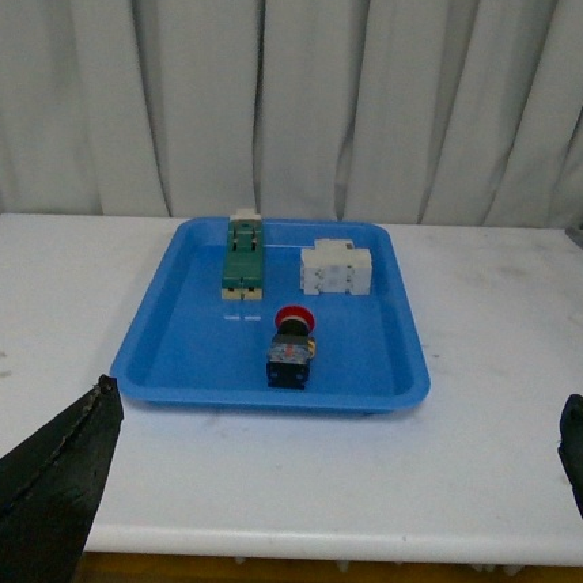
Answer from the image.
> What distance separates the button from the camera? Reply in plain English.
The range from the camera to the button is 48.2 cm.
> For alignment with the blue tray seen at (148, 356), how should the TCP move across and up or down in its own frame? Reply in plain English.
The in-plane displacement from the gripper axis to the blue tray seen at (148, 356) amounts to 13.0 cm to the left and 24.3 cm down.
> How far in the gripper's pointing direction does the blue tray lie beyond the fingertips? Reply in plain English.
The forward offset of the blue tray from the gripper's fingertips along the approach axis is 31.5 cm.
